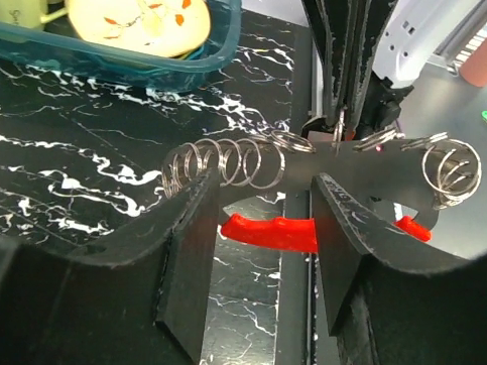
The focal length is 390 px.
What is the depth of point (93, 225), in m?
0.422
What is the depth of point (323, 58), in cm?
16.2
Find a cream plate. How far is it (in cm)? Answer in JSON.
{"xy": [135, 8], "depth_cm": 59.1}
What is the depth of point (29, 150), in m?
0.451
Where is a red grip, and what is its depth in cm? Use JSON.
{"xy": [281, 233], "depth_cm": 21.7}
